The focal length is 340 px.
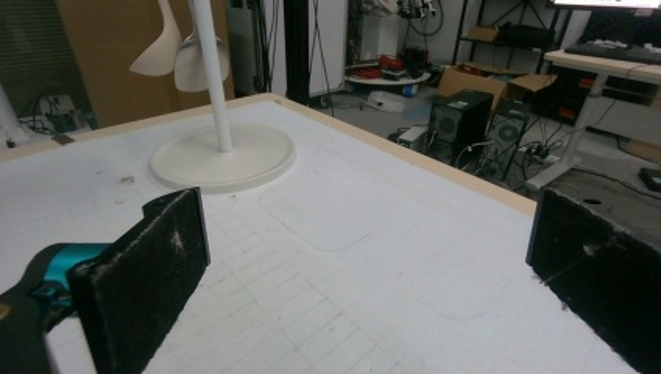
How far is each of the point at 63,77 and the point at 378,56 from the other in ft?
7.611

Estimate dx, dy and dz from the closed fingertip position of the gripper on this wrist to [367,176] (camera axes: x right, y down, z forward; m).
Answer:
(0.041, -0.019, 0.363)

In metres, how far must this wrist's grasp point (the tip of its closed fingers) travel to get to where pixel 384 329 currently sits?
0.195

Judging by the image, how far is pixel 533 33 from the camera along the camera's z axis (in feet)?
8.193

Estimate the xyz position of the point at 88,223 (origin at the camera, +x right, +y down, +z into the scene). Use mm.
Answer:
(-272, 42, 375)

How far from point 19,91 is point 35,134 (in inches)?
12.43

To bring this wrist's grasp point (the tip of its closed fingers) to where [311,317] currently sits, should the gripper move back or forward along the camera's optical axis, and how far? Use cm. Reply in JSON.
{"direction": "forward", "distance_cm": 16.7}

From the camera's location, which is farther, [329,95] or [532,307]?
[329,95]

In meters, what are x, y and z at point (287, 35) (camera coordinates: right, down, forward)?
(-0.185, -0.643, 1.438)

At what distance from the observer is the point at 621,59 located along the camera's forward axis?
1.248 metres

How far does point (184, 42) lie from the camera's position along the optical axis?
435mm

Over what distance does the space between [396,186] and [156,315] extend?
40.7 cm

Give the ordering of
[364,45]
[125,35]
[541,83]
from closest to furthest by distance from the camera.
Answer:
[125,35] < [541,83] < [364,45]

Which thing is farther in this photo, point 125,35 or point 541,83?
point 541,83

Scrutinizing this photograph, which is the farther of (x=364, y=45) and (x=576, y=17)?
(x=364, y=45)

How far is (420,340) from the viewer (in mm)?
263

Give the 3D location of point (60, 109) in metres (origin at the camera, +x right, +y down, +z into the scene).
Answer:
(-1.527, -0.429, 1.891)

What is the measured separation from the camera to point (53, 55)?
2.021 meters

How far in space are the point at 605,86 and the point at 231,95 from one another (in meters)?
1.906

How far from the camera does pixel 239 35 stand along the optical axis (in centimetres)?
217.8

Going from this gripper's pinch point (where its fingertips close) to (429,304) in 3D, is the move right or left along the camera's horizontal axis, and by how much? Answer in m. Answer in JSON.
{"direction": "right", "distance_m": 0.076}

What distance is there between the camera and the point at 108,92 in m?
1.621

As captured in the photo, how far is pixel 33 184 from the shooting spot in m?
0.445

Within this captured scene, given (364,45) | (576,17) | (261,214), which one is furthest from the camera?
(364,45)

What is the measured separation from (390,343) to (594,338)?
0.164 m

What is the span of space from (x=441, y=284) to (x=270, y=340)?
6.30 inches

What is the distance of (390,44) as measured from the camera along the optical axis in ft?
9.991
